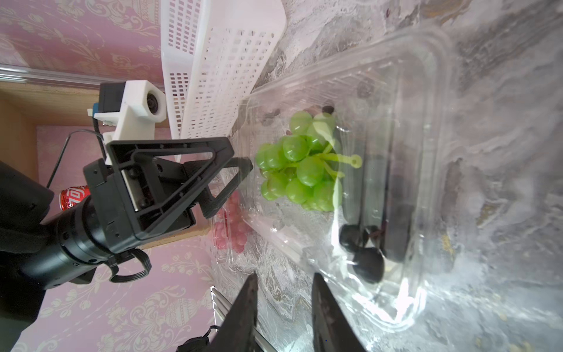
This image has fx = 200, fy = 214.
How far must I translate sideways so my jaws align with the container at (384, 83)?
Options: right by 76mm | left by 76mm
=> right by 76mm
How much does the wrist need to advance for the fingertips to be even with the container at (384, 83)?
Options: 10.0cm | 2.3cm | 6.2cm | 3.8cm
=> 10.0cm
